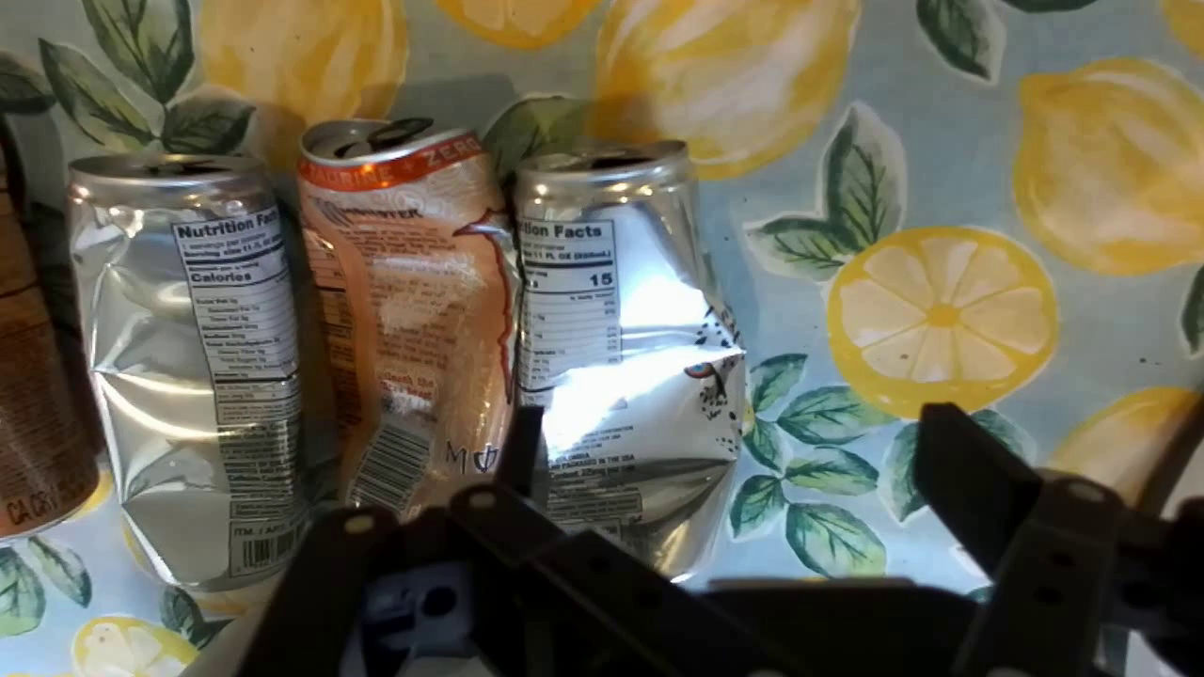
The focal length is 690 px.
Which way do you tap the silver cylindrical aluminium can seen at (173, 217), left or right in this view, to close the gap between it and the dented orange aluminium can seen at (403, 205)?
A) left
B) right
B
With the camera looking straight north, which compass direction, west or east, leads from the silver cylindrical aluminium can seen at (173, 217) toward the dented orange aluminium can seen at (403, 205)?
A) west
B) east
B
